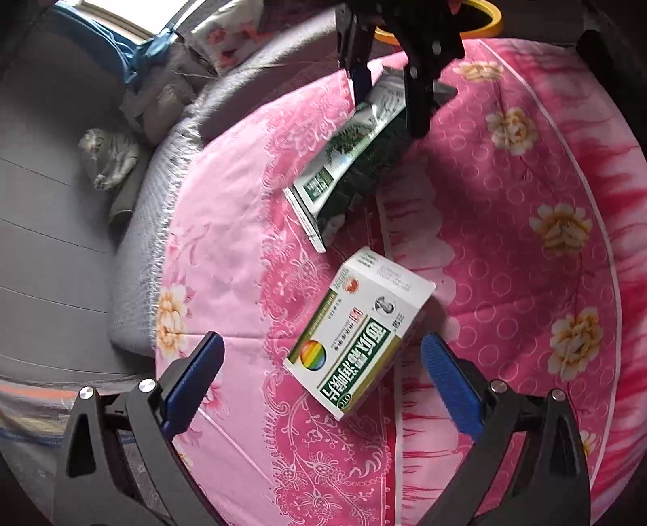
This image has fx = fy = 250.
Given point (268, 148) and the bedspread at (505, 283), return the one closer to the camera.
Answer: the bedspread at (505, 283)
how far away is point (367, 344) from the camera in this shot
Measure in cm.
Answer: approx. 15.7 centimeters
For this image, determine the depth of the carton at (360, 334). Measure in cm.
Answer: approx. 16.1 centimeters
So how far away from us is point (354, 344) in this picture, in cm?
Answer: approx. 16.2 centimeters
Does point (258, 56) sit beyond the 60 centimeters mark from the camera? Reply YES or NO.
Answer: YES
Depth estimate for point (467, 140), please. Measure in cm.
Answer: approx. 16.4 centimeters
Estimate the distance between the camera and point (282, 470). Measure in cm.
Answer: approx. 18.4 centimeters
